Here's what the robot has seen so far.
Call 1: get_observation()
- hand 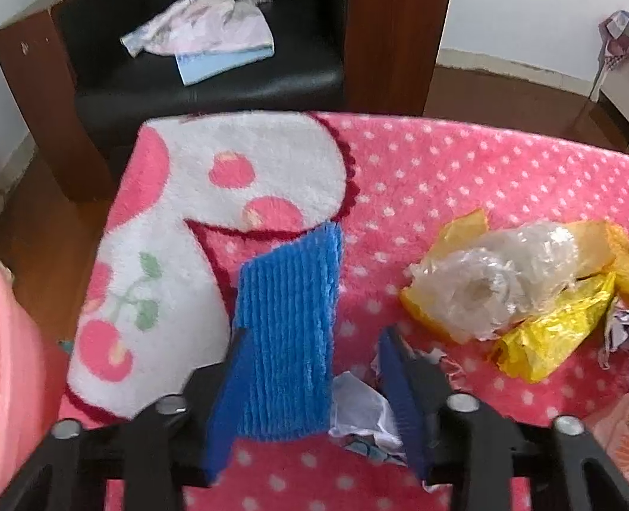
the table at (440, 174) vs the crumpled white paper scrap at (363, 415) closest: the crumpled white paper scrap
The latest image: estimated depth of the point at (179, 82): 58 cm
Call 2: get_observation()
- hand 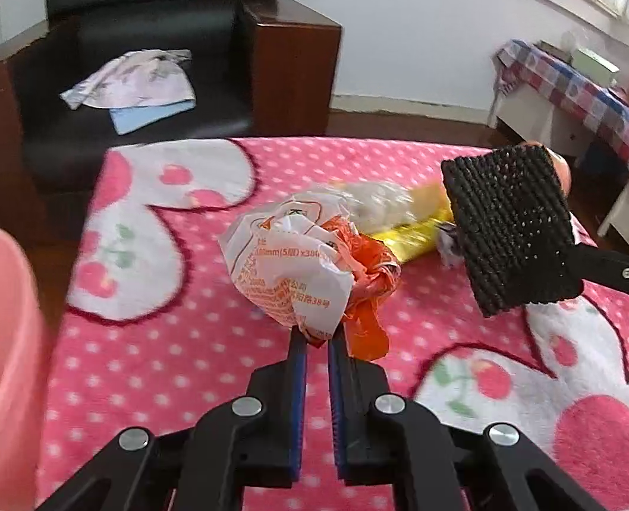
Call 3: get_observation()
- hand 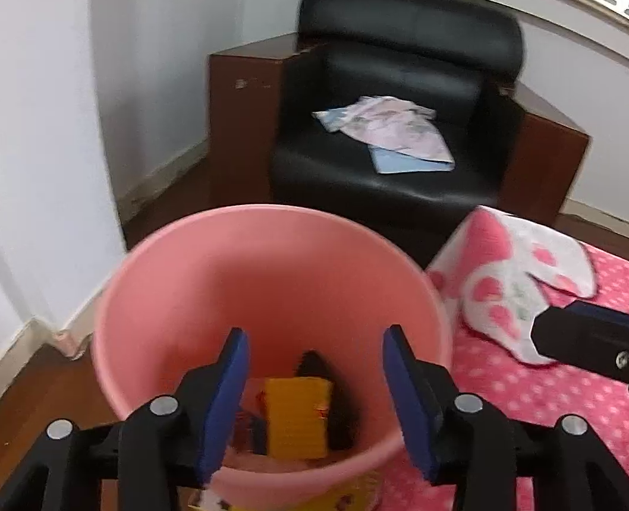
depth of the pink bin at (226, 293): 32 cm
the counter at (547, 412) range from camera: 20 cm
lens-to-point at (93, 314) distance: 74 cm
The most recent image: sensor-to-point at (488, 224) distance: 36 cm
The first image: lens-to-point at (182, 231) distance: 20 cm
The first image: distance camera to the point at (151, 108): 59 cm
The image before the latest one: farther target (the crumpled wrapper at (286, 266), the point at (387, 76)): the point at (387, 76)
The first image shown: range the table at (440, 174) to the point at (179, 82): 55 cm
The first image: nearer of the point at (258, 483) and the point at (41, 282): the point at (258, 483)
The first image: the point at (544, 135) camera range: 112 cm
